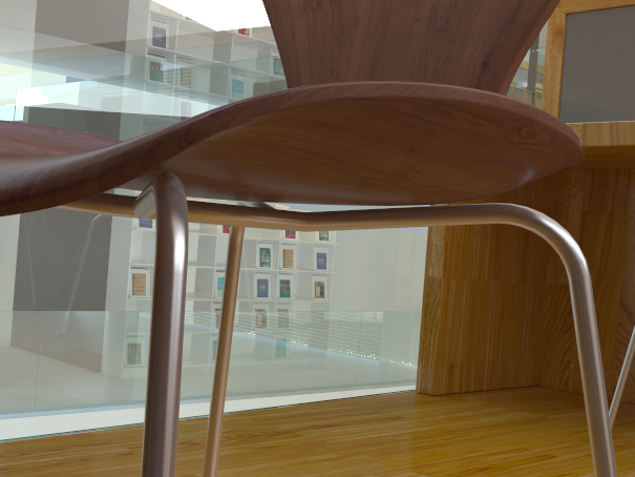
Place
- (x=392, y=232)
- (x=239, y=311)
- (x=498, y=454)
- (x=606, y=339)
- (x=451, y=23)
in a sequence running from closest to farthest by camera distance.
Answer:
(x=451, y=23) → (x=498, y=454) → (x=239, y=311) → (x=392, y=232) → (x=606, y=339)

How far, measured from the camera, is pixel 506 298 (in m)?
2.32

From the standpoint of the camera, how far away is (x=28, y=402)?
137cm

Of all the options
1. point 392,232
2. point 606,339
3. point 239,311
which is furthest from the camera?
point 606,339

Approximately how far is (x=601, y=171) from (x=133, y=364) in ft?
4.47

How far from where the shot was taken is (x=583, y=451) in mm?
1666

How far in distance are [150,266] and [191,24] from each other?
0.42m

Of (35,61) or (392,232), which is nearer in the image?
(35,61)

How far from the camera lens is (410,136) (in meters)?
0.39

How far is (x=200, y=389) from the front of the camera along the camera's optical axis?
64.7 inches

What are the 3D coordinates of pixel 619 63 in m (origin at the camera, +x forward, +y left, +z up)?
(2.39, -0.76, 0.44)

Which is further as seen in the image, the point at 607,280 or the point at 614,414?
the point at 607,280

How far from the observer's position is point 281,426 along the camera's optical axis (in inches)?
64.6

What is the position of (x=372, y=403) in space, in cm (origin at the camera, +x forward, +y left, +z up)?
(195, -11, -34)

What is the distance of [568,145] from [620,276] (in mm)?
1953

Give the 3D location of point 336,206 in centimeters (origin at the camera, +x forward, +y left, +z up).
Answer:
(191, -4, 7)

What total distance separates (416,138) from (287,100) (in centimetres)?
8

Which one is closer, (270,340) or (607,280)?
(270,340)

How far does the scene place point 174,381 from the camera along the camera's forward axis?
32 centimetres

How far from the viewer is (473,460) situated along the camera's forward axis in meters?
1.51

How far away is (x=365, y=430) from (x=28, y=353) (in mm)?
626

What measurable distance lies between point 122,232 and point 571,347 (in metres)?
1.34

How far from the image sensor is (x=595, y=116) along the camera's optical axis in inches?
95.6
